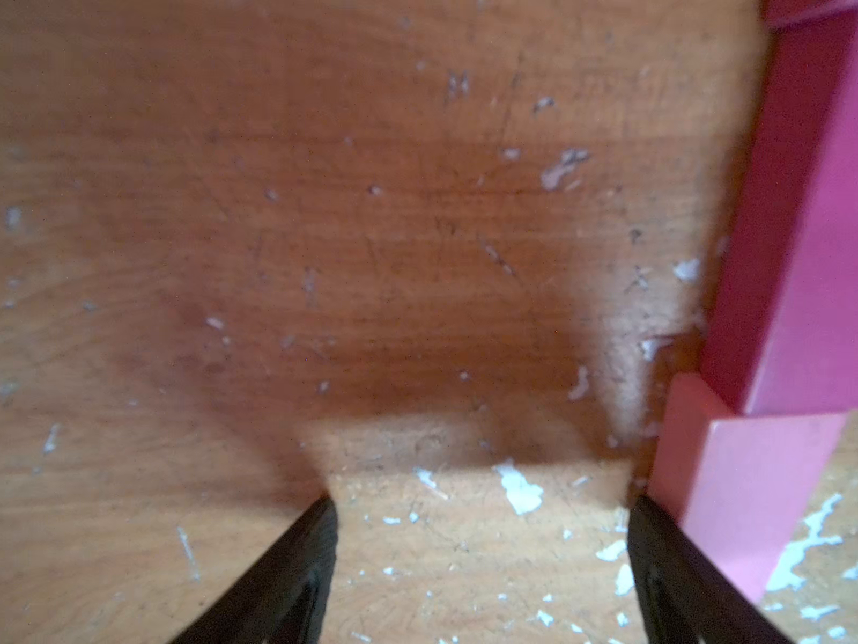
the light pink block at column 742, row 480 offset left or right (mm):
right 55
